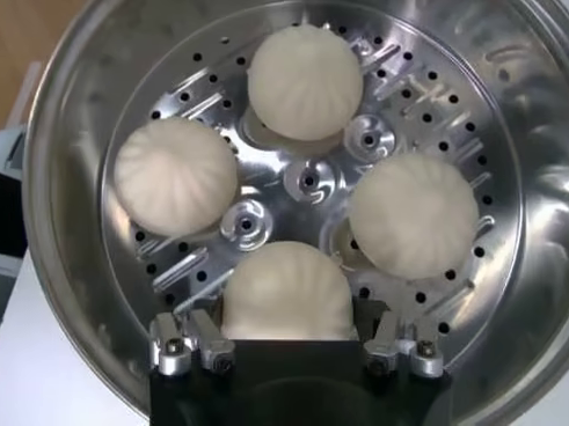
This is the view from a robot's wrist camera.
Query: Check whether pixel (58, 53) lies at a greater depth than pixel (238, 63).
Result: No.
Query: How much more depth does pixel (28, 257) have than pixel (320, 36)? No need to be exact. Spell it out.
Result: Sixteen centimetres.
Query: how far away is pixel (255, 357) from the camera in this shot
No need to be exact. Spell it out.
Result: Fifteen centimetres.
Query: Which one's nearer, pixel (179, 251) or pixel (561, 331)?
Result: Pixel (561, 331).
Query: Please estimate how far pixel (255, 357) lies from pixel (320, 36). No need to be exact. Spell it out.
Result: Nineteen centimetres.
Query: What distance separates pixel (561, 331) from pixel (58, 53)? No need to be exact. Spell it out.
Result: Twenty-eight centimetres.
